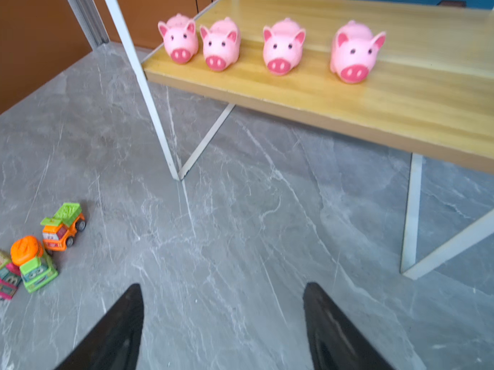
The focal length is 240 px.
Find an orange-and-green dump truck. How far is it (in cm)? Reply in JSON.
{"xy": [65, 224], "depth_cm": 29.0}
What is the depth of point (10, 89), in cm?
53.7
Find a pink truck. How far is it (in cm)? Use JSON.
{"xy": [0, 273], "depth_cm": 26.4}
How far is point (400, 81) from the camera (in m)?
0.177
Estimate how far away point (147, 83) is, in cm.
23.5
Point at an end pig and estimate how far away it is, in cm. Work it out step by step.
Location: (357, 46)
Opposite edges: (341, 79), (365, 25)
Span in pixels = √((365 − 341)² + (79 − 25)²) = 59 px
Actual span ≈ 4.2 cm
Depth = focal length × actual span ÷ span in pixels = 240 × 4.2 ÷ 59 = 17.1 cm
